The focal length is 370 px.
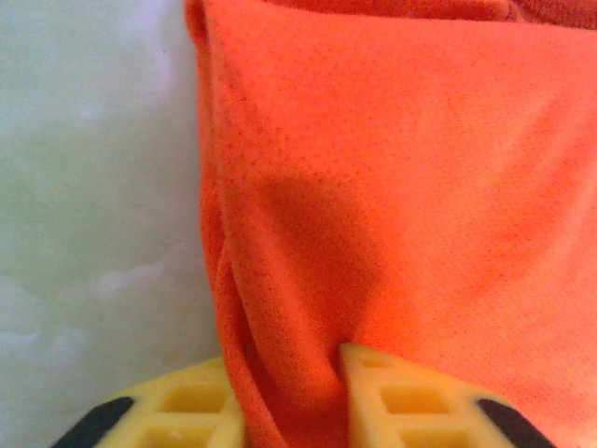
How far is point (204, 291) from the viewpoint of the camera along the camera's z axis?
8.2 cm

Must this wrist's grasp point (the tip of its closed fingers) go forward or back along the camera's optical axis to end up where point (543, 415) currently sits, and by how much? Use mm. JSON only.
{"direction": "forward", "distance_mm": 21}

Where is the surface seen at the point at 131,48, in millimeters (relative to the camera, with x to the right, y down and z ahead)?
(-31, -32, 66)

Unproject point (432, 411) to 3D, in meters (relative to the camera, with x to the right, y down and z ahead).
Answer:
(0.025, 0.035, 0.069)

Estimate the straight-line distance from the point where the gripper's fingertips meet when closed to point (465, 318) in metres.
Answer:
0.045

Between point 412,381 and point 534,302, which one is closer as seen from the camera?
point 412,381

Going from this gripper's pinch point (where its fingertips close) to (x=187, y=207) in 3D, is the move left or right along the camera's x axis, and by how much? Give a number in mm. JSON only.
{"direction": "left", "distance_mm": 24}

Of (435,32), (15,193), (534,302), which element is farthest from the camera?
(534,302)

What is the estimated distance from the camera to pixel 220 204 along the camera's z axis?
7.3cm

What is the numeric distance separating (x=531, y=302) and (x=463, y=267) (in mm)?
27

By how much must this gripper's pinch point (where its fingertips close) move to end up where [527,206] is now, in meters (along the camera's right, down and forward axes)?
(0.061, -0.034, 0.004)

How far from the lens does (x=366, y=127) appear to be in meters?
0.080

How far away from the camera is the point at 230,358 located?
7.4 cm

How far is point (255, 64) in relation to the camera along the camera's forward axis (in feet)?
0.232

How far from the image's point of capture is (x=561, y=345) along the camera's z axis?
0.368 ft

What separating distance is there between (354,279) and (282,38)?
2.11 inches

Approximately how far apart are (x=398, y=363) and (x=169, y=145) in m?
0.065

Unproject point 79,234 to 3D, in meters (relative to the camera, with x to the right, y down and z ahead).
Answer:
(-0.041, 0.002, 0.069)

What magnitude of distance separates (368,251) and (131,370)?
0.058 meters

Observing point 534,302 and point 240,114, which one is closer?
point 240,114

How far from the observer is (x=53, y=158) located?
0.065m

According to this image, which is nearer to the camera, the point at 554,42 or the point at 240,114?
the point at 240,114

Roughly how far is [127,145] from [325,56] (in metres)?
0.044

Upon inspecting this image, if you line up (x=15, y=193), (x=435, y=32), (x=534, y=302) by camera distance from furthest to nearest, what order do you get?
1. (x=534, y=302)
2. (x=435, y=32)
3. (x=15, y=193)

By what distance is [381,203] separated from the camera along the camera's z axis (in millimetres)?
83

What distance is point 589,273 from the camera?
0.364 feet

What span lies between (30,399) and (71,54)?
6.5cm
